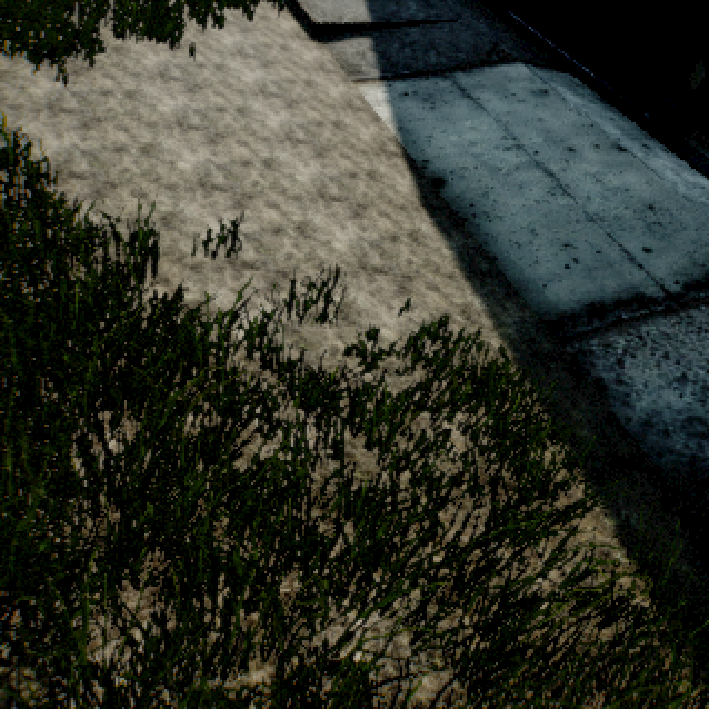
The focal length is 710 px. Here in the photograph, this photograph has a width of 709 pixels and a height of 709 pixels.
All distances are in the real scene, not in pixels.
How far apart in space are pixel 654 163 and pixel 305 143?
367 cm

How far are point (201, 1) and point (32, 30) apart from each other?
2259 millimetres

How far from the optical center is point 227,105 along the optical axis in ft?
22.1

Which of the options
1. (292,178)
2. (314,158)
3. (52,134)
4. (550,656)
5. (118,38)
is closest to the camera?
(550,656)

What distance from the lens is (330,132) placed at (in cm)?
698

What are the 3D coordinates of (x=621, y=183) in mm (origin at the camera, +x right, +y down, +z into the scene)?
(2666, -1717, 6796)

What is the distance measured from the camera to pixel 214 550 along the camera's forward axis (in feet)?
8.87

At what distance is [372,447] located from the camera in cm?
381

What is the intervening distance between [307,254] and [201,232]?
0.76m

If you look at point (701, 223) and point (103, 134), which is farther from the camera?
point (701, 223)

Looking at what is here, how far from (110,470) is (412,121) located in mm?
5731

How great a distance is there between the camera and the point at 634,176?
6.88m

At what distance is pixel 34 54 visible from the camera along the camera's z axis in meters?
6.29

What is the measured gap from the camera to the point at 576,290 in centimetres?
570

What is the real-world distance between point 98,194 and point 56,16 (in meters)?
2.83

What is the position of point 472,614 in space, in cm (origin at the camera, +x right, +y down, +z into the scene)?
(54, 115, 323)

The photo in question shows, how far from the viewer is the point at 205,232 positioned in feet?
16.5

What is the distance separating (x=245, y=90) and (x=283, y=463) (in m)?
5.20

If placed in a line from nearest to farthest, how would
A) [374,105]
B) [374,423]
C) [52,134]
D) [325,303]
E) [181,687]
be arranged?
[181,687] → [374,423] → [325,303] → [52,134] → [374,105]

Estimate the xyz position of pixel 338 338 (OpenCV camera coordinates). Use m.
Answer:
(-0.08, -0.12, 4.56)

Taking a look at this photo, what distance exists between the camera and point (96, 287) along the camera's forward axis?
3.89 m

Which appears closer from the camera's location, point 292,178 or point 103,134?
point 103,134
